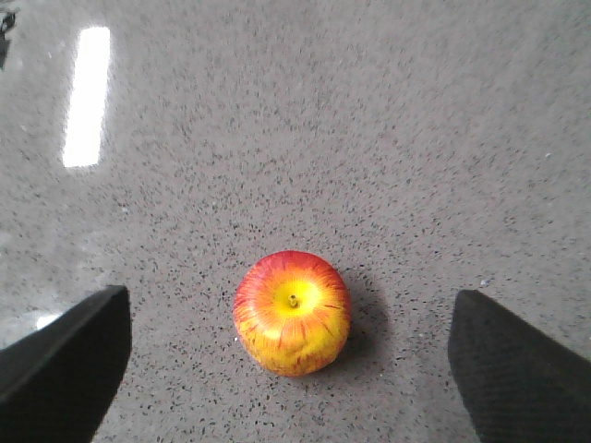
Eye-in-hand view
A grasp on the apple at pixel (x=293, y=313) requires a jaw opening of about 6.9 centimeters.
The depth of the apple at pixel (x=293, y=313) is 26.1 centimeters.
